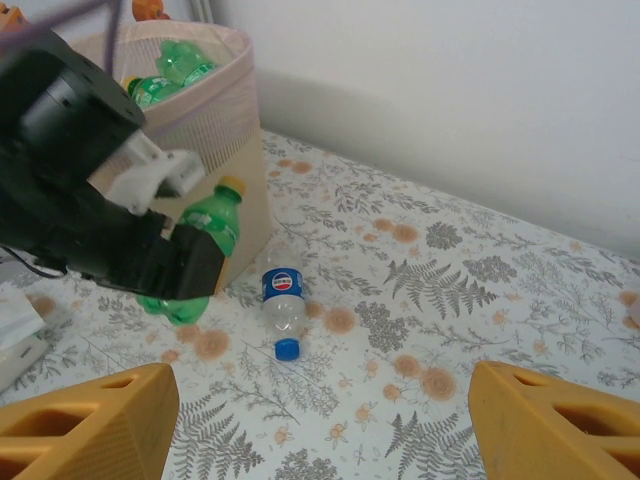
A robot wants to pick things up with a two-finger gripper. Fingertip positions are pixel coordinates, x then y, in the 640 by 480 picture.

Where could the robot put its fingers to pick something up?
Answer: [[259, 354], [317, 357]]

